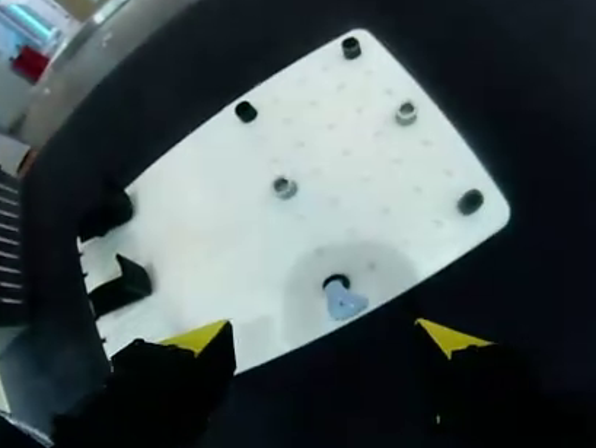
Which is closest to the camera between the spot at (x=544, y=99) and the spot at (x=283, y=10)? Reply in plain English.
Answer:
The spot at (x=544, y=99), by the look of it.
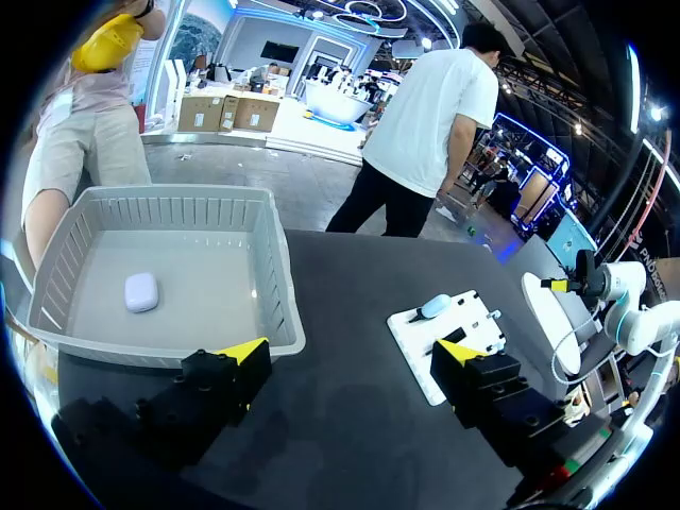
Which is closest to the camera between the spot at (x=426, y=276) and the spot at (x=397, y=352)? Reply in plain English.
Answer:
The spot at (x=397, y=352), by the look of it.
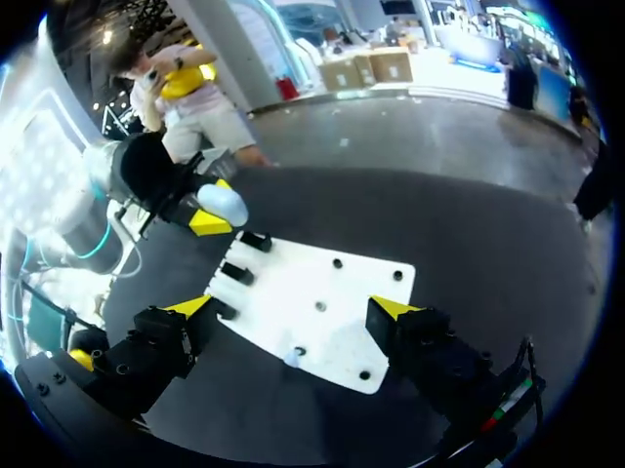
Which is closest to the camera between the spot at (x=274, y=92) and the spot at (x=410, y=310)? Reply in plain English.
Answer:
The spot at (x=410, y=310), by the look of it.
